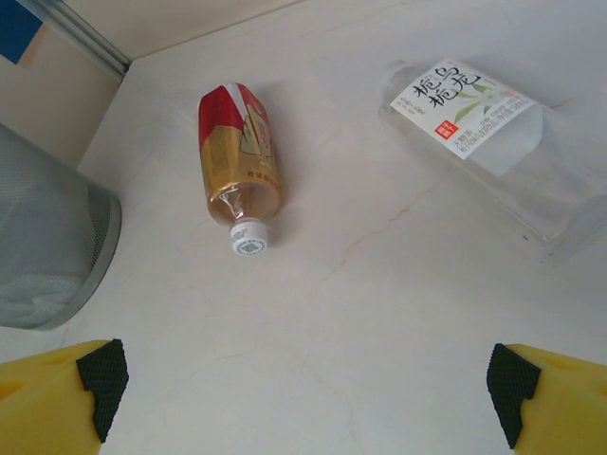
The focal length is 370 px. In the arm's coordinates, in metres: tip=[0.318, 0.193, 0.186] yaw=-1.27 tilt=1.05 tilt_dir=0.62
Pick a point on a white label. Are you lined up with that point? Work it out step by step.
White label: pixel (456, 103)
Spot straight below the gripper: (443, 402)
Gap right in the image ≈ 0.049 m
Gap up in the image ≈ 0.178 m
Image right, in the arm's axes = (cos(yaw), sin(yaw)) = (cos(-1.27), sin(-1.27)) = (0.296, -0.955)
Image up, in the arm's axes = (-sin(yaw), cos(yaw)) = (0.955, 0.296)
Move = gap right × image right + gap up × image up = 0.049 × (0.296, -0.955) + 0.178 × (0.955, 0.296) = (0.184, 0.006) m
Target = tip + move = (0.318, 0.193) + (0.184, 0.006) = (0.502, 0.199) m
Distance to move = √(0.184² + 0.006²) = 0.184 m
Lined up (within 0.02 m)? 0.184 ≥ 0.02, so no
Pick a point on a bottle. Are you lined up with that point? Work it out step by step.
Bottle: pixel (237, 154)
Spot straight below the gripper: (443, 402)
Gap right in the image ≈ -0.131 m
Gap up in the image ≈ 0.200 m
Image right, in the arm's axes = (cos(yaw), sin(yaw)) = (cos(-1.27), sin(-1.27)) = (0.296, -0.955)
Image up, in the arm's axes = (-sin(yaw), cos(yaw)) = (0.955, 0.296)
Move = gap right × image right + gap up × image up = -0.131 × (0.296, -0.955) + 0.200 × (0.955, 0.296) = (0.152, 0.184) m
Target = tip + move = (0.318, 0.193) + (0.152, 0.184) = (0.470, 0.377) m
Distance to move = √(0.152² + 0.184²) = 0.239 m
Lined up (within 0.02 m)? 0.239 ≥ 0.02, so no
